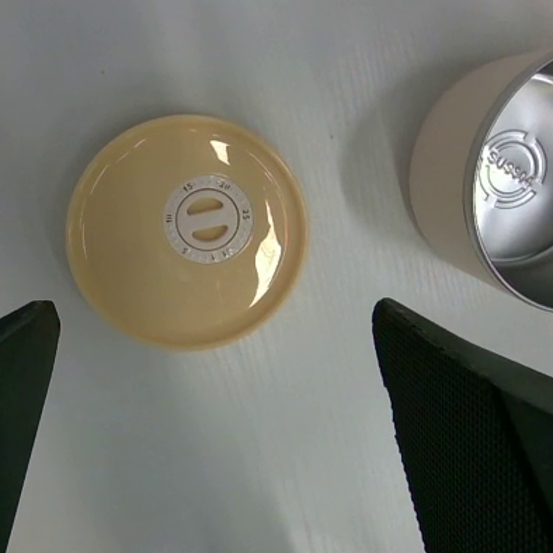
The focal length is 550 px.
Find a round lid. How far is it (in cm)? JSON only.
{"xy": [187, 233], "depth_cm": 26.1}
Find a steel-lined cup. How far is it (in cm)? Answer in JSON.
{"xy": [550, 174], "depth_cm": 28.3}
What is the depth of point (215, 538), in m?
0.309
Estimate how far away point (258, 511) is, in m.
0.309
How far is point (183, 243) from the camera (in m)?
0.262
